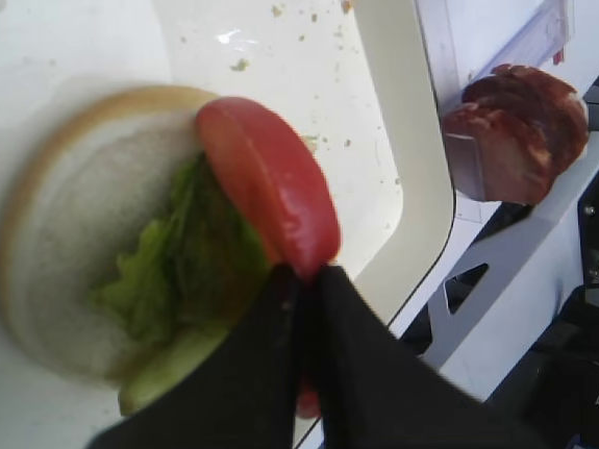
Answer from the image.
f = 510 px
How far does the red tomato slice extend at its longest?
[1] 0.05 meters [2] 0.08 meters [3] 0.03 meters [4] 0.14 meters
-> 1
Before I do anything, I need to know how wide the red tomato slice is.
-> 0.02 meters
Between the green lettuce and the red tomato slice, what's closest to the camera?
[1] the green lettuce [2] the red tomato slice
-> 2
